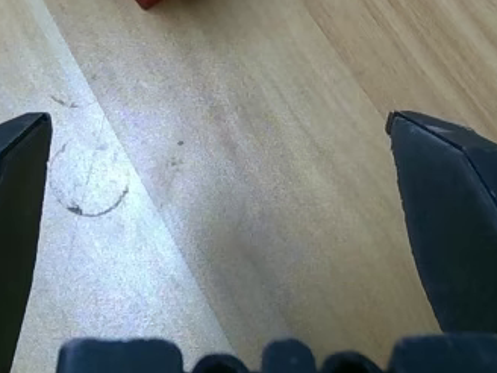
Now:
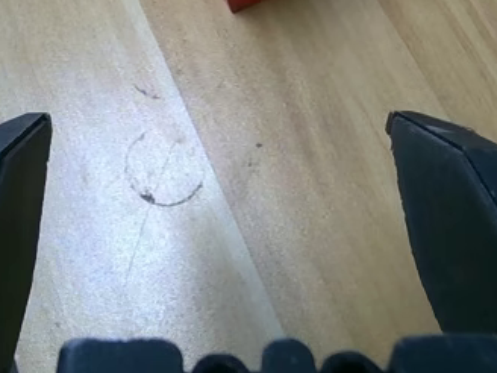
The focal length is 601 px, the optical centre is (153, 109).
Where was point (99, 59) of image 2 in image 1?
[13, 73]
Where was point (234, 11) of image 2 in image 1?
[144, 8]
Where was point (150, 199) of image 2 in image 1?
[78, 211]
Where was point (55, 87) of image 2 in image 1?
out of view
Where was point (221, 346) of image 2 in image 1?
hidden
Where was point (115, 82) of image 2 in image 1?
[32, 95]
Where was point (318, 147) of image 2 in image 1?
[240, 138]
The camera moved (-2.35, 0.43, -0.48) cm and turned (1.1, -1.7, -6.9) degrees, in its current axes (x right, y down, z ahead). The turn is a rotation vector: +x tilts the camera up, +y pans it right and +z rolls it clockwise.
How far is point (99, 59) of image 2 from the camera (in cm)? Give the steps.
Same point in image 1: (13, 73)
Lens distortion: small
Corrected for the turn = (13, 73) rotated by (-1.1, 1.7, 6.9) degrees = (36, 69)
Disparity in x = 36 - 99 = -63 px
Pixels from centre = 36 - 153 = -117 px
Depth = (focal length · move right - pixels from centre · move ahead) / disparity = (601 · (-2.35) - (-117) · (-0.48)) / (-63) = (-1412.35 - 56.16) / (-63) = -1468.51 / (-63) = 23.3 cm
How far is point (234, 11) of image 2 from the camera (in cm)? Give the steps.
Same point in image 1: (144, 8)
Lens distortion: small
Corrected for the turn = (144, 8) rotated by (-1.1, 1.7, 6.9) degrees = (173, 20)
Disparity in x = 173 - 234 = -61 px
Pixels from centre = 173 - 153 = 20 px
Depth = (focal length · move right - pixels from centre · move ahead) / disparity = (601 · (-2.35) - 20 · (-0.48)) / (-61) = (-1412.35 - (-9.6)) / (-61) = -1402.75 / (-61) = 23.0 cm
